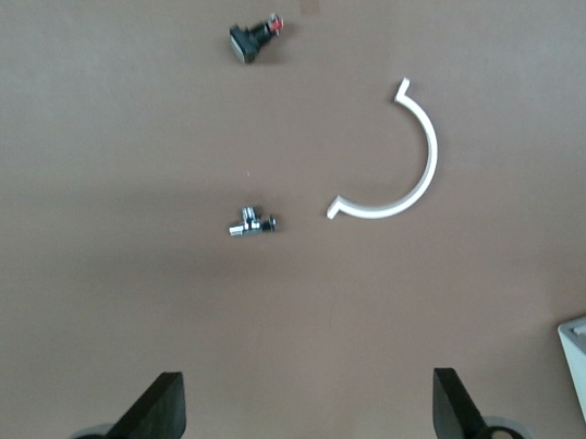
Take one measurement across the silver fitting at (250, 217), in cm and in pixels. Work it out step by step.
True span ≈ 3.7 cm
Opposite edges: (249, 206), (253, 234)
Span in the image = √((253 - 249)² + (234 - 206)²) = 28 px
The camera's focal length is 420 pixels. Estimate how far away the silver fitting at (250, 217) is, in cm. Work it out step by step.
Distance = focal length × true span / span in the image = 420 × 3.7 / 28 = 55.5 cm
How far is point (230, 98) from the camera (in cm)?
53.3
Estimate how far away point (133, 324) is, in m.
0.609
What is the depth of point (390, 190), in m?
0.557
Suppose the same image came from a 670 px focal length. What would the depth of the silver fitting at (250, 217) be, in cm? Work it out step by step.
Distance = focal length × true span / span in the image = 670 × 3.7 / 28 = 88.5 cm
